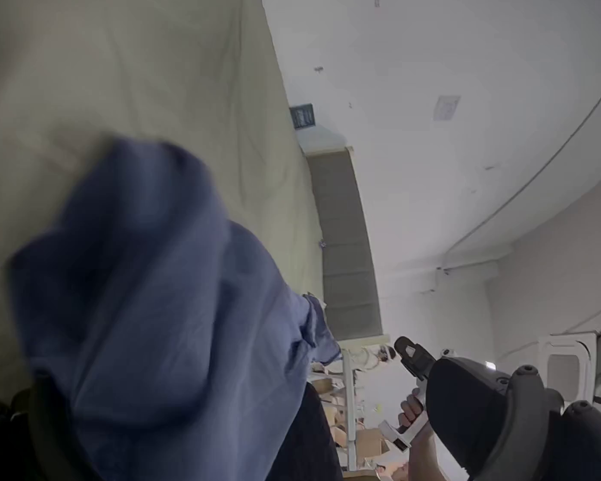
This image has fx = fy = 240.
Question: How far does the spot at pixel (302, 32) lie from the point of view of this shot in metres?
Answer: 0.81

Question: Quick one: the spot at pixel (354, 325) or the spot at pixel (470, 272), which is farther out from the camera?
Answer: spot at pixel (470, 272)

Question: Which is further into the scene, the spot at pixel (439, 278) or the spot at pixel (438, 161)?
Answer: spot at pixel (439, 278)

Question: Camera distance of the spot at pixel (381, 98) in metres?
Answer: 1.20

Question: what is distance of the spot at pixel (416, 110) to the camera
Use metres.
Answer: 1.29

Question: I'm wondering how far the spot at pixel (439, 278) is from the spot at pixel (470, 272). Use metres.
Answer: 0.77

Question: What is the direct line distance between the spot at pixel (416, 110) and the spot at pixel (302, 32) in metres?
Answer: 0.86

